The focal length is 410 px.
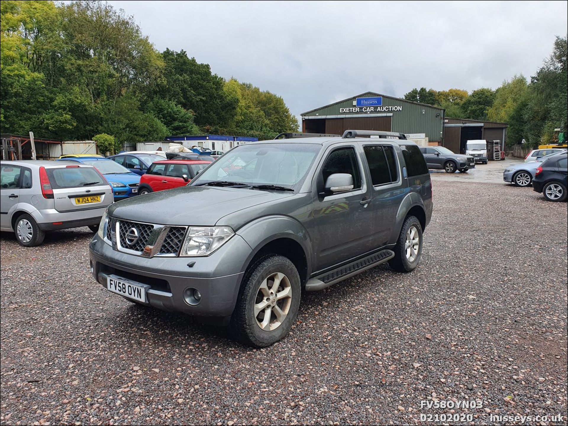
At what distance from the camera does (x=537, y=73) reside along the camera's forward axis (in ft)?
142

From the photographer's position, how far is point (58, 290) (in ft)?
17.2

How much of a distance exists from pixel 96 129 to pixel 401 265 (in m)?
41.9

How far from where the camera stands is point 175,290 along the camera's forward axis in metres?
3.21

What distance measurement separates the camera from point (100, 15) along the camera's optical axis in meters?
44.2

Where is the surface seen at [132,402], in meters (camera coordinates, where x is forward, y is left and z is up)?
(2.84, 1.03, -1.29)

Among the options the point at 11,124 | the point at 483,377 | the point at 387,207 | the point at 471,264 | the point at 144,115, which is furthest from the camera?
the point at 144,115

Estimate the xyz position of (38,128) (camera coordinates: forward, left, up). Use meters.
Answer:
(36.50, 21.62, 7.42)

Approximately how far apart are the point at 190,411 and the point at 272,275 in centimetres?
127

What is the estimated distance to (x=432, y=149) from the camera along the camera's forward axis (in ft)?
93.2

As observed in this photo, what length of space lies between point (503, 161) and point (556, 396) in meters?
46.9

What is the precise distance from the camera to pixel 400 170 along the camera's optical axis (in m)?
5.60

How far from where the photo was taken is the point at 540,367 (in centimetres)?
335

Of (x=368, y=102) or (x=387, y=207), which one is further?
(x=368, y=102)

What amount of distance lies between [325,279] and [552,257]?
187 inches

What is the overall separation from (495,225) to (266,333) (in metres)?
7.71

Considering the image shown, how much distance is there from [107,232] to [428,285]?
3.87 m

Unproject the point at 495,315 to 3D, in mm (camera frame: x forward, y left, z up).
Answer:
(4398, -2248, -1089)

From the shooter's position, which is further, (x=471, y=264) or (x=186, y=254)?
(x=471, y=264)

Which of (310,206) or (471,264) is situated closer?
(310,206)

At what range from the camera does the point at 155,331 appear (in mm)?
3916

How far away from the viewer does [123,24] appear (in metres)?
45.2

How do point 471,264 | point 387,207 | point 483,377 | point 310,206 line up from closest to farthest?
point 483,377 < point 310,206 < point 387,207 < point 471,264
